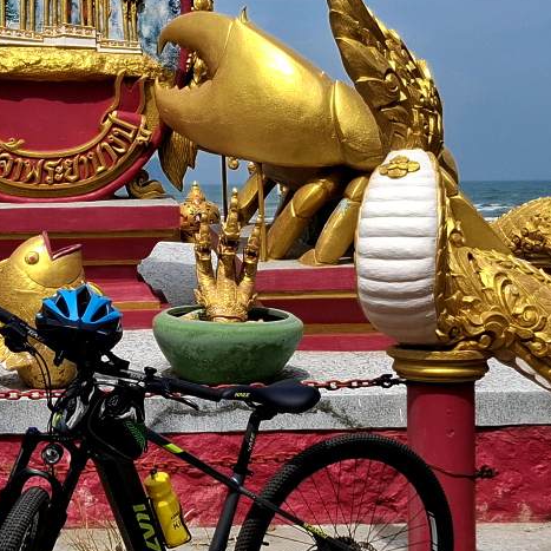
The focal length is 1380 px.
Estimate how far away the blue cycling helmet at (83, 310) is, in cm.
418.8
